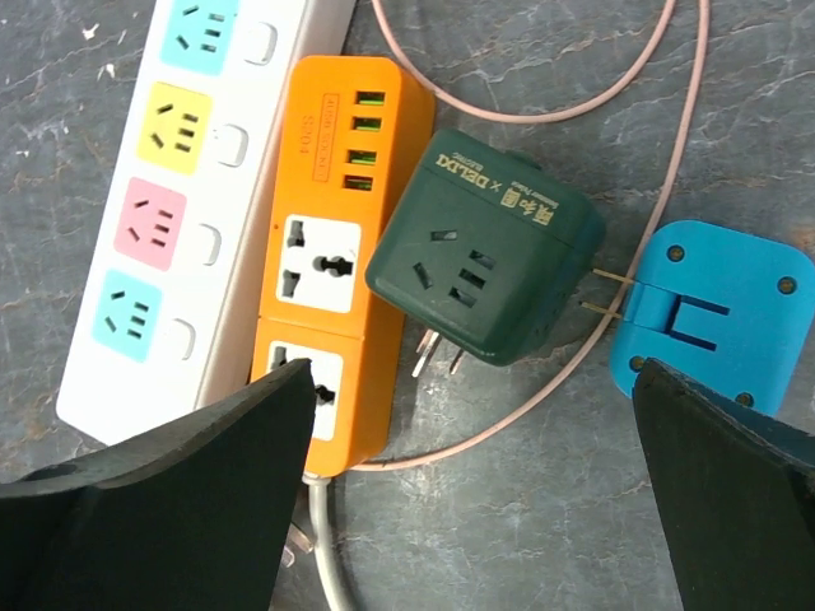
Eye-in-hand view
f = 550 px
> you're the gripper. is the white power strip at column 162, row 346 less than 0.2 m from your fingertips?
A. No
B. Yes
B. Yes
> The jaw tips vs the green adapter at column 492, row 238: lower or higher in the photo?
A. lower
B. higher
A. lower
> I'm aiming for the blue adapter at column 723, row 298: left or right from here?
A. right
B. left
A. right
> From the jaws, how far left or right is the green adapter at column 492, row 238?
0.005 m right
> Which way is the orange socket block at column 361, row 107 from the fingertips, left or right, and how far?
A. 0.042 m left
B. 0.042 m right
A. 0.042 m left
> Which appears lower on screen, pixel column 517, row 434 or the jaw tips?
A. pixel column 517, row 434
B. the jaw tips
A. pixel column 517, row 434
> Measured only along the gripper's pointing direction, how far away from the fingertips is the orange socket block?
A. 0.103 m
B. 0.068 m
A. 0.103 m
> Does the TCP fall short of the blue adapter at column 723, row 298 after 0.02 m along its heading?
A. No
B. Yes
B. Yes
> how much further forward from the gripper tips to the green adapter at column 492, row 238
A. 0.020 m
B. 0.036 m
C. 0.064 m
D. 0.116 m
B. 0.036 m
